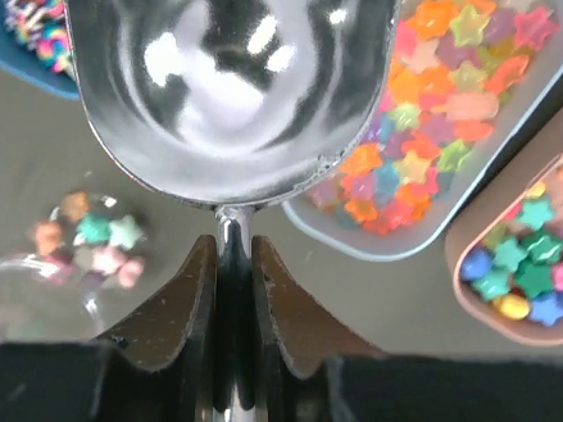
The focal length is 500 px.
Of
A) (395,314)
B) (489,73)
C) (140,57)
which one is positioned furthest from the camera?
(395,314)

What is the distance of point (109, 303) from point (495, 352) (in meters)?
0.30

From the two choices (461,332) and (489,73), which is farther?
(461,332)

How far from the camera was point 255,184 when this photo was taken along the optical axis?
0.355 feet

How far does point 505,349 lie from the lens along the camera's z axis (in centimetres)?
39.5

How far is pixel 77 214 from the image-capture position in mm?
357

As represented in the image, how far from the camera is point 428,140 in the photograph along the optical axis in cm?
30.3

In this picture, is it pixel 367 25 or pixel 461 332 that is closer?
pixel 367 25

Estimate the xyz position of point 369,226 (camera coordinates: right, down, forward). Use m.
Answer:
(0.057, 0.010, 0.333)

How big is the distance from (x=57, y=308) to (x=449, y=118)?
0.32 meters

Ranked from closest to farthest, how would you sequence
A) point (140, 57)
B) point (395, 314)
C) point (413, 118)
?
point (140, 57), point (413, 118), point (395, 314)

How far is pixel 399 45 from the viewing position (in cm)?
28.1

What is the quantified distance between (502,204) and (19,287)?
31.7 centimetres

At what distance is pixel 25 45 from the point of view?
289mm

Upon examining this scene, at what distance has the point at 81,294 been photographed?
39.3 centimetres

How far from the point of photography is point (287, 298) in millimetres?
102

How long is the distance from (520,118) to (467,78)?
3.5 cm

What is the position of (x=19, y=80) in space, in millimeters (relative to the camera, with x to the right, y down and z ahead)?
(-177, -88, 323)

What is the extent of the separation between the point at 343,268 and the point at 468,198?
10.1 cm

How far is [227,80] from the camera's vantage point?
97 millimetres

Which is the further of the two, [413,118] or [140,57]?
[413,118]

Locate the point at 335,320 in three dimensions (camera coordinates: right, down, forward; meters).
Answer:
(0.010, 0.020, 0.093)

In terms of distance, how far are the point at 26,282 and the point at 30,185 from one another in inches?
2.81
